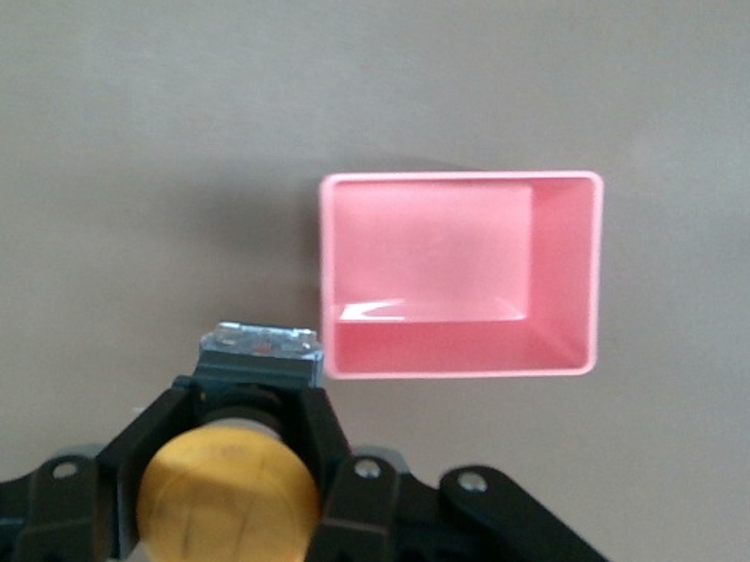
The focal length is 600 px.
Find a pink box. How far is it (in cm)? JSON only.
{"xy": [460, 357], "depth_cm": 33.7}
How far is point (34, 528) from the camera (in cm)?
9.4
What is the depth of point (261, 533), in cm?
11.9
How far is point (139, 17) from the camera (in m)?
0.365
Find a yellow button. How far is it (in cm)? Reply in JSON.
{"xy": [227, 501], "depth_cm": 11.9}
